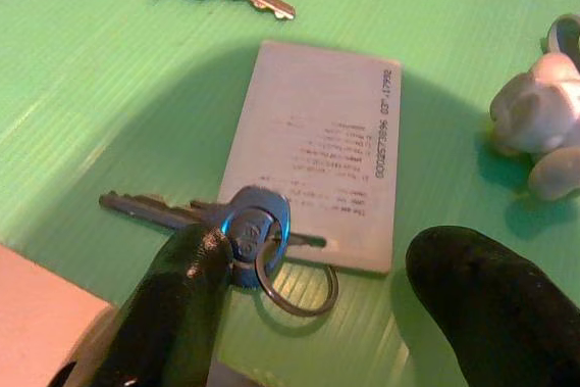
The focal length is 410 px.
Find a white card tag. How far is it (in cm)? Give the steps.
Location: (316, 140)
Endpoints: (233, 141), (396, 167)
Apparent span = √((396 - 233)² + (167 - 141)²) = 165 px
True span ≈ 4.8 cm
Distance = focal length · true span / apparent span = 410 · 4.8 / 165 = 11.9 cm
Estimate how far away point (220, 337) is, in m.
0.10
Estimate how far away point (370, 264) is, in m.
0.11
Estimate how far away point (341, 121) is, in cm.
12.6
